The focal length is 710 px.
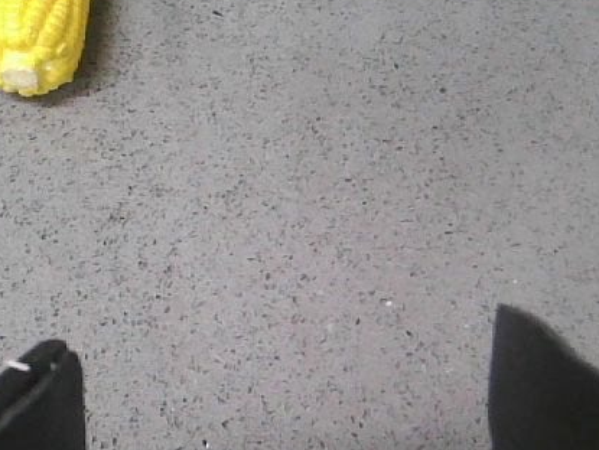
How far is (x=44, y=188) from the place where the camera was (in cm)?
31.5

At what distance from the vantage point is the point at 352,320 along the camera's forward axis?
0.938ft

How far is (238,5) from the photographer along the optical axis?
378 mm

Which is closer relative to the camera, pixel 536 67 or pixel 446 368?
pixel 446 368

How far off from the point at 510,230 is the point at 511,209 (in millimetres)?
10

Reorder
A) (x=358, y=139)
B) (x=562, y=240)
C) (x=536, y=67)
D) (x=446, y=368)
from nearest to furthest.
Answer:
(x=446, y=368), (x=562, y=240), (x=358, y=139), (x=536, y=67)

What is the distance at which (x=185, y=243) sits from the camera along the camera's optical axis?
0.991 ft

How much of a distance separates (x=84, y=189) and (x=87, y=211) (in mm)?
12

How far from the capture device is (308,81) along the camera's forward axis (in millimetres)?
351

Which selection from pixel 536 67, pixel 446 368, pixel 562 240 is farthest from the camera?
pixel 536 67

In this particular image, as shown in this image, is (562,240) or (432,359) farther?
(562,240)

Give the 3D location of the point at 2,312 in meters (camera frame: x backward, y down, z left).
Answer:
(-0.284, 0.035, 0.119)

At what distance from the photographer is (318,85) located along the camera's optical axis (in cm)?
34.9

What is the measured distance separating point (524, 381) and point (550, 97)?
0.27m

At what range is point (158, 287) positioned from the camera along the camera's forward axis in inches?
11.46

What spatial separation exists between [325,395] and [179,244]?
0.09 meters

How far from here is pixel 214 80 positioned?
1.149 feet

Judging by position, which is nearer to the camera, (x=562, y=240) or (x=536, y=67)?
(x=562, y=240)

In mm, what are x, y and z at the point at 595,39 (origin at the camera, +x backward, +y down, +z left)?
(-370, -96, -152)

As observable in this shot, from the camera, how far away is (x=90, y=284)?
0.29 metres

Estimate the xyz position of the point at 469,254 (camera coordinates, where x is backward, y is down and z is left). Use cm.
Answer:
(-30.3, 1.2, -7.1)

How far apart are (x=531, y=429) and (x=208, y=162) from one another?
0.24m

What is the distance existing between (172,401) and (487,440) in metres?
0.12
